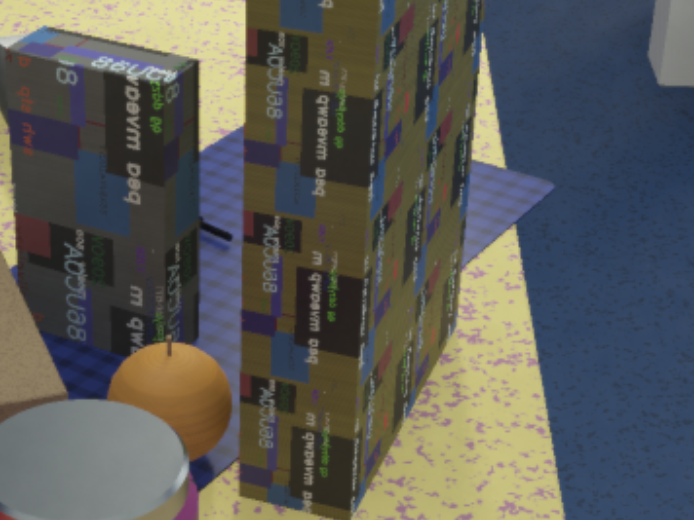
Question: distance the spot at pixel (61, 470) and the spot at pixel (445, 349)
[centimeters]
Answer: about 34.6 centimeters

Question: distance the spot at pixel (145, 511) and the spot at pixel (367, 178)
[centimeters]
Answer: about 17.7 centimeters

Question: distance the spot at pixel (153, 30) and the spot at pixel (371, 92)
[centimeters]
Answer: about 65.4 centimeters

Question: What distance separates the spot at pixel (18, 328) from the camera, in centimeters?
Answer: about 81.0 centimeters

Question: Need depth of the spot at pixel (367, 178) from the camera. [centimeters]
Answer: about 73.3 centimeters

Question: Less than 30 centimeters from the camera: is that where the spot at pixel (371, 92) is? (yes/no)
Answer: no

